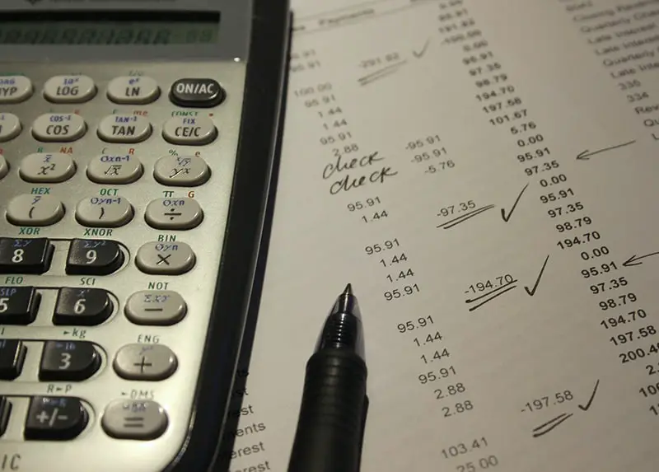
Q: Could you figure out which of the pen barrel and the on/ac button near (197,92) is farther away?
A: The on/ac button.
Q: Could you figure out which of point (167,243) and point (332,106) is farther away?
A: Point (332,106).
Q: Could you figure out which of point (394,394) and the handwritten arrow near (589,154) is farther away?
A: The handwritten arrow near (589,154).
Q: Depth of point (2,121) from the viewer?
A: Around 0.210 metres.
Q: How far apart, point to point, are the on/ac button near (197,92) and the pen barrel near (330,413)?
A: Around 0.076 metres.
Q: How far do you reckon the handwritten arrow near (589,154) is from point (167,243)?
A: Around 0.094 metres.
